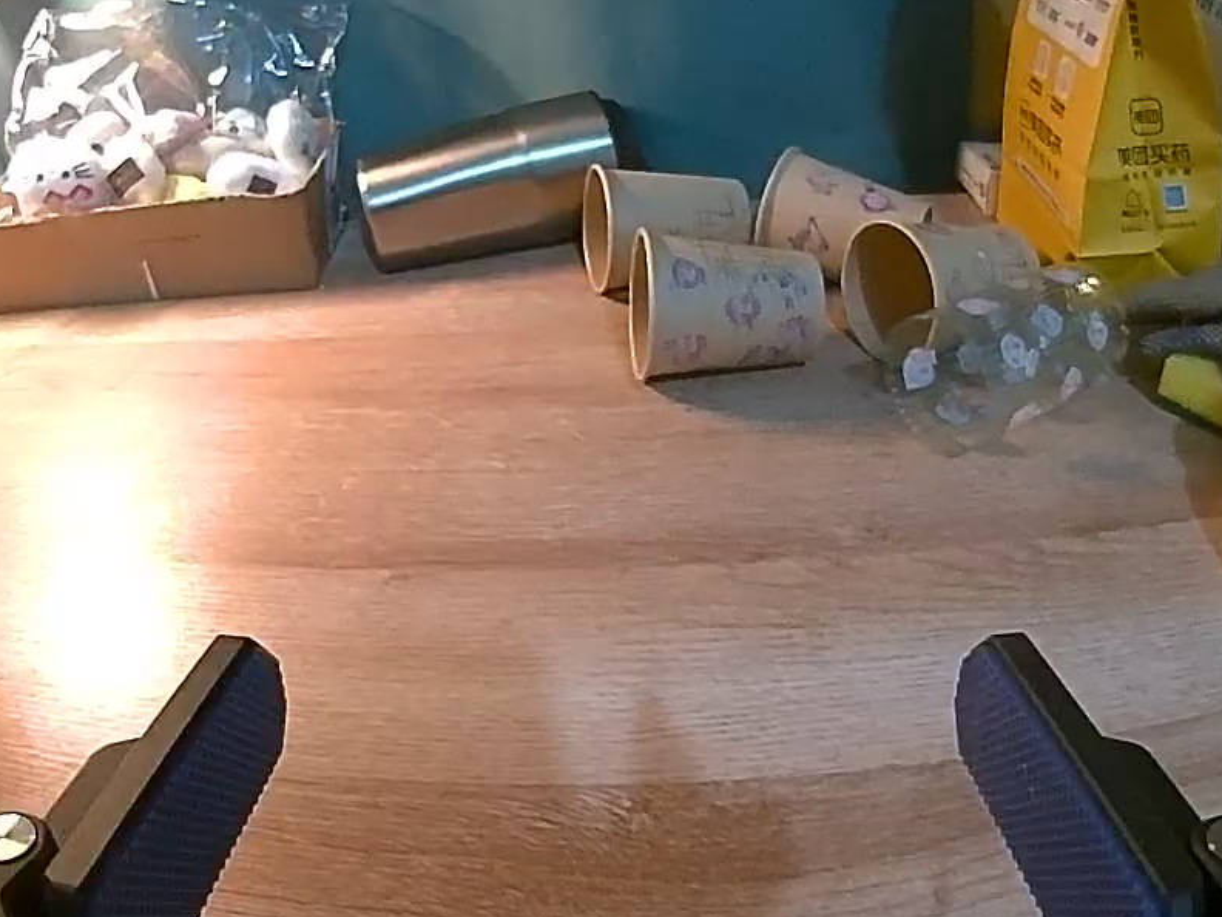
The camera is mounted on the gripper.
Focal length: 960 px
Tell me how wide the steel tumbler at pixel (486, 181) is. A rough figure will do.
Around 8 cm

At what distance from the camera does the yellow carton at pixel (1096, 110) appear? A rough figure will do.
Around 41 cm

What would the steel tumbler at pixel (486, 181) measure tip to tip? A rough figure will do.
Around 16 cm

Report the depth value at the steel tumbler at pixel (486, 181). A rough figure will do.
Around 54 cm

